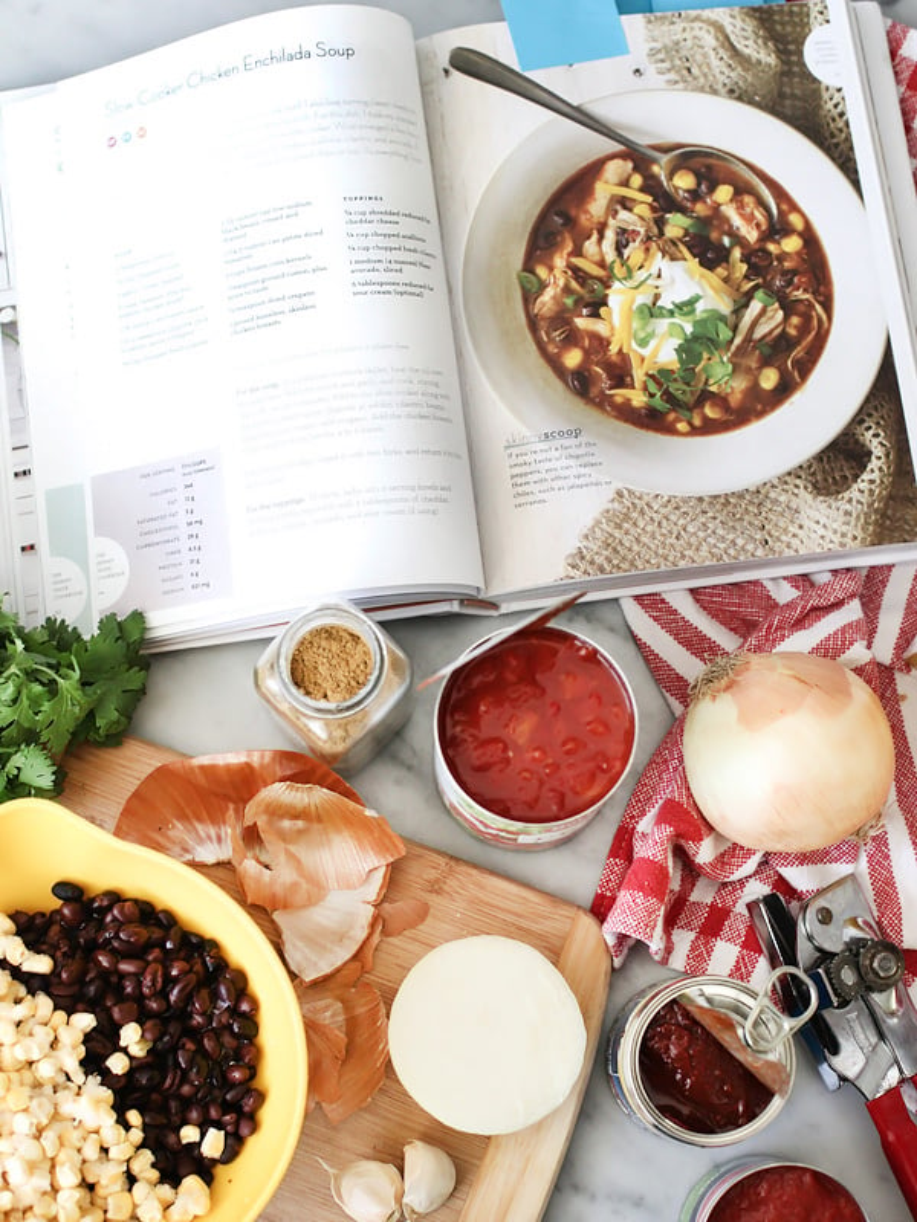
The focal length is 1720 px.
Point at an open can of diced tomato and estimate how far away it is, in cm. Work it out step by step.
Location: (534, 737)
Opposite edges: (482, 837), (584, 637)
Size in the image = sqrt((584 - 482)^2 + (837 - 637)^2) = 225 px
Real size: about 8.7 cm
Depth = focal length * real size / size in the image = 1720 * 8.7 / 225 = 66.5 cm
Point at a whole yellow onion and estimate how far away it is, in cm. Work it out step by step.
Location: (786, 750)
Opposite edges: (690, 703), (885, 799)
Size in the image = sqrt((885 - 690)^2 + (799 - 703)^2) = 217 px
Real size: about 8.3 cm
Depth = focal length * real size / size in the image = 1720 * 8.3 / 217 = 65.8 cm
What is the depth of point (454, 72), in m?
0.73
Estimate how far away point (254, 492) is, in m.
0.69
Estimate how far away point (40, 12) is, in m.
0.76
